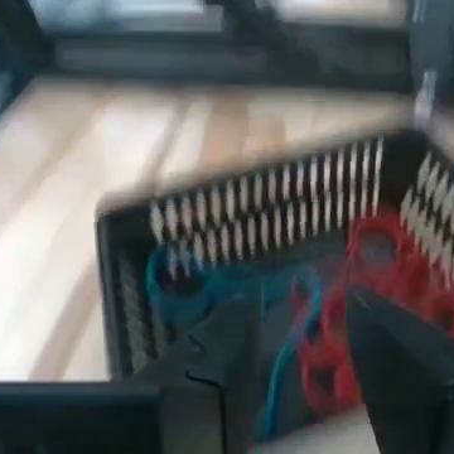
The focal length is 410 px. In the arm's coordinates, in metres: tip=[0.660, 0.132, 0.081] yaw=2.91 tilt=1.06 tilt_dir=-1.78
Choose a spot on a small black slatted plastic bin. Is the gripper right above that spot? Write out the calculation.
Small black slatted plastic bin: pixel (244, 216)
Going straight down, the gripper lands at: (300, 397)
Error right in the picture ≈ -0.024 m
Error up in the picture ≈ 0.079 m
Picture right, in the arm's axes = (cos(yaw), sin(yaw)) = (cos(2.91), sin(2.91)) = (-0.973, 0.230)
Picture up, in the arm's axes = (-sin(yaw), cos(yaw)) = (-0.230, -0.973)
Move = error right * picture right + error up * picture up = -0.024 * (-0.973, 0.230) + 0.079 * (-0.230, -0.973) = (0.005, -0.082) m
Goal = tip + move = (0.660, 0.132) + (0.005, -0.082) = (0.665, 0.050) m
Length of the move = sqrt(0.005^2 + (-0.082)^2) = 0.082 m
Lined up (within 0.02 m)? 0.082 >= 0.02, so no
